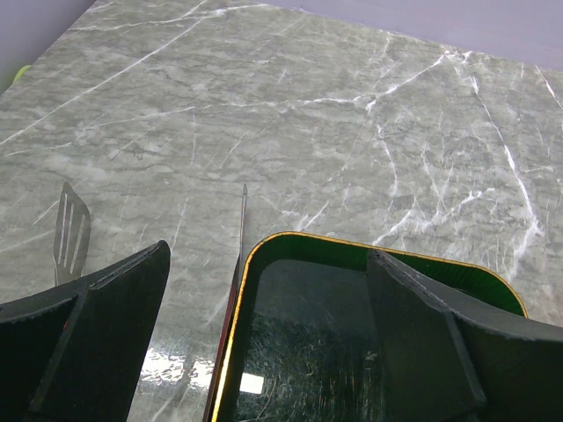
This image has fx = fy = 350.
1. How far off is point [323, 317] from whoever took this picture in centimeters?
approx. 22.2 centimetres
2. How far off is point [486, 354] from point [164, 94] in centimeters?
approx. 32.3 centimetres
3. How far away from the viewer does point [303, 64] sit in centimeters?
approx. 37.0 centimetres
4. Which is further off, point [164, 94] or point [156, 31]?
point [156, 31]
